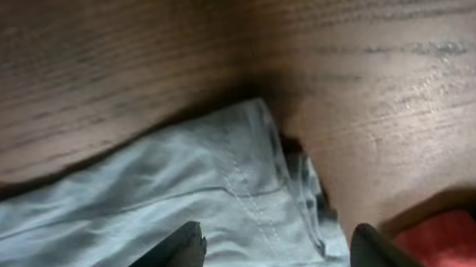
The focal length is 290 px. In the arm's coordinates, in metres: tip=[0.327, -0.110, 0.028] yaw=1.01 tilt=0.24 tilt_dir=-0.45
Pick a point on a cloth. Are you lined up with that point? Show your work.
Cloth: pixel (205, 173)
Spot straight below the gripper: (275, 176)
Error right in the image ≈ -0.027 m
Error up in the image ≈ 0.000 m
Image right, in the arm's axes = (cos(yaw), sin(yaw)) = (cos(1.01), sin(1.01)) = (0.532, 0.847)
Image up, in the arm's axes = (-sin(yaw), cos(yaw)) = (-0.847, 0.532)
Move = error right × image right + error up × image up = -0.027 × (0.532, 0.847) + 0.000 × (-0.847, 0.532) = (-0.014, -0.023) m
Goal = tip + move = (0.327, -0.110) + (-0.014, -0.023) = (0.313, -0.133) m
Distance to move = √((-0.014)² + (-0.023)²) = 0.027 m
Lined up (within 0.02 m)? 0.027 ≥ 0.02, so no
